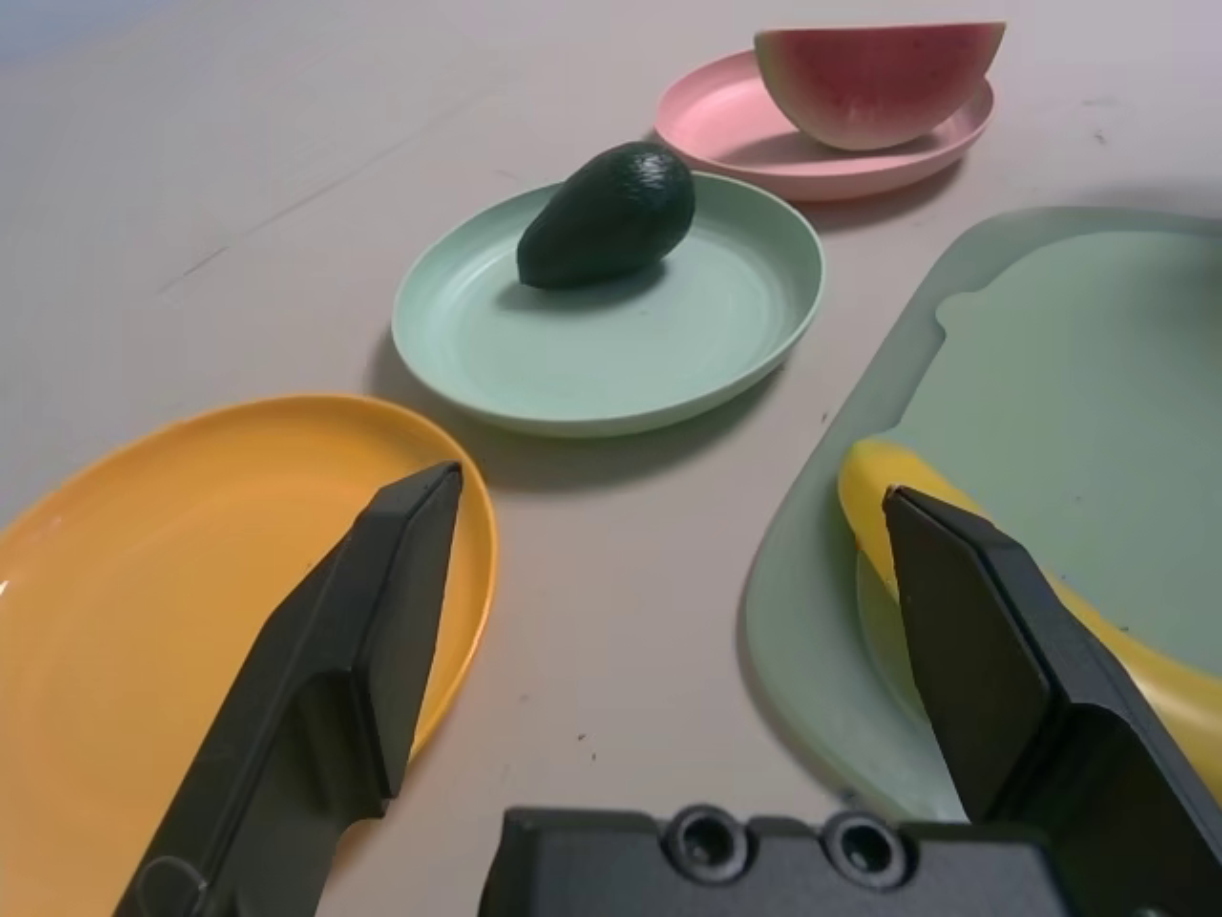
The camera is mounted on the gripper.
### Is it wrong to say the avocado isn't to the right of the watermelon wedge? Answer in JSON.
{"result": "no"}

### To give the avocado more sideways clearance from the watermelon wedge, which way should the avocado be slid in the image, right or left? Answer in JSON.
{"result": "left"}

